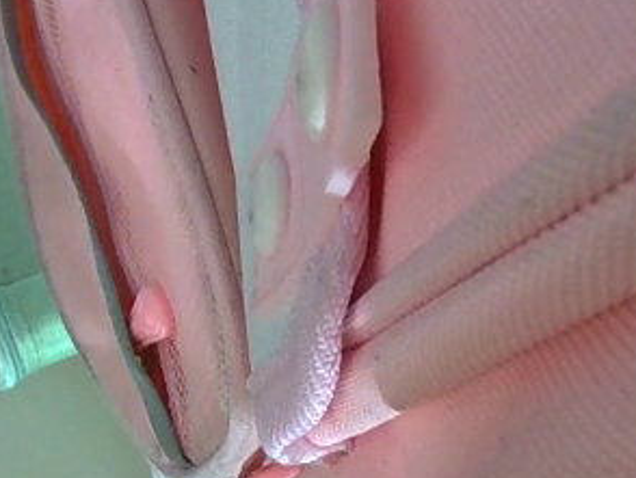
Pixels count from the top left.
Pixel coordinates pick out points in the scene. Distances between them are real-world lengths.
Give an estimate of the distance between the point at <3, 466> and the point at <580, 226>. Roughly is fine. 0.75 m
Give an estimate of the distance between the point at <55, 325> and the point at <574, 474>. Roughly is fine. 0.47 m
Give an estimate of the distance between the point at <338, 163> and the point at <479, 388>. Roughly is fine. 0.03 m
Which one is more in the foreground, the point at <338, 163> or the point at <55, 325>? the point at <338, 163>
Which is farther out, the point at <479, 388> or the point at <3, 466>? the point at <3, 466>
